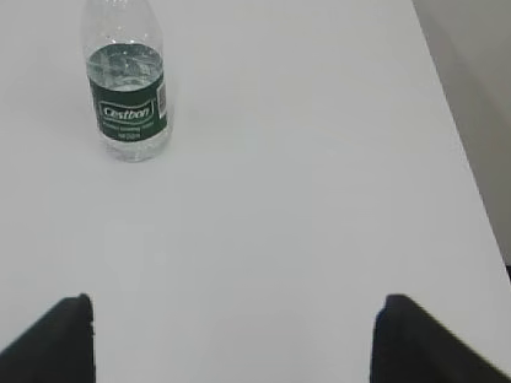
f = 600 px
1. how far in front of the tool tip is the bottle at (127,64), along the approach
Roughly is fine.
~33 centimeters
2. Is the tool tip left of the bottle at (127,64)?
no
